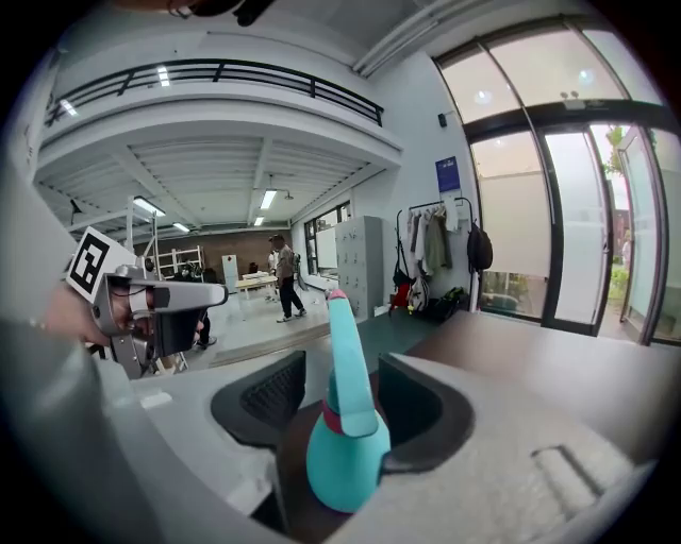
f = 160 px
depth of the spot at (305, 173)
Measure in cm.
272.6
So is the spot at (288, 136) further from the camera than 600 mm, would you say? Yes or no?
yes
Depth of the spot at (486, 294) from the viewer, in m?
1.745
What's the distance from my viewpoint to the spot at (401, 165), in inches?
84.3
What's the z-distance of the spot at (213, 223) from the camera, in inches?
170.2
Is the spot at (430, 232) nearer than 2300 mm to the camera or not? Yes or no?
yes
